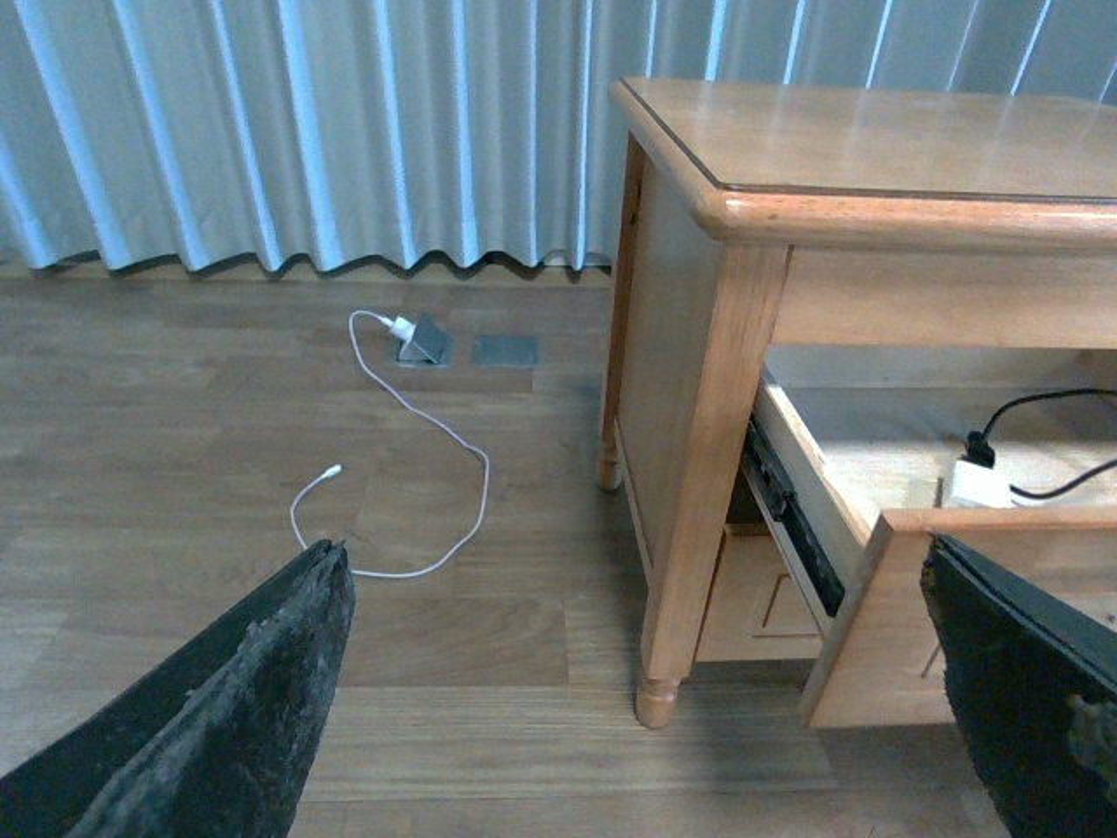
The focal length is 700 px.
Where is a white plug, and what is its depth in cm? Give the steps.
Pixel: (971, 487)
Edge pixels: (946, 483), (1007, 483)
Size in the image = 1007 − 946 = 61 px
Physical size ≈ 4.5 cm
Depth = focal length × physical size ÷ size in the image = 700 × 4.5 ÷ 61 = 51.6 cm
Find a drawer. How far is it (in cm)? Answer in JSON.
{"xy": [863, 426], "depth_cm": 55.6}
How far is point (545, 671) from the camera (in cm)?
72.3
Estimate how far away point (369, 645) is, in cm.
75.0
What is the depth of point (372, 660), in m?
0.732
